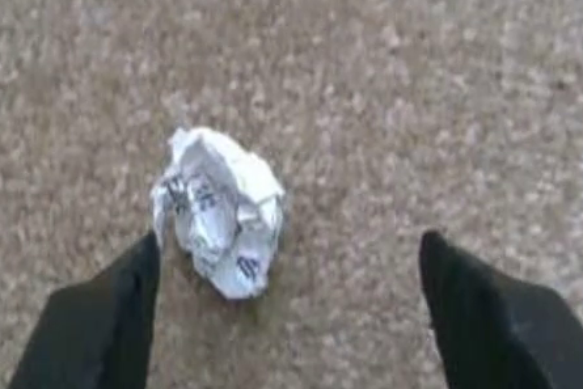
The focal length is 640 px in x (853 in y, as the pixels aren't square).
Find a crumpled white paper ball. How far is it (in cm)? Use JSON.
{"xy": [220, 208], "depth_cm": 14.8}
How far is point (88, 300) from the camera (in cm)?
10.3
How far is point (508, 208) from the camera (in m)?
0.161
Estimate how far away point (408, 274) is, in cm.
15.6
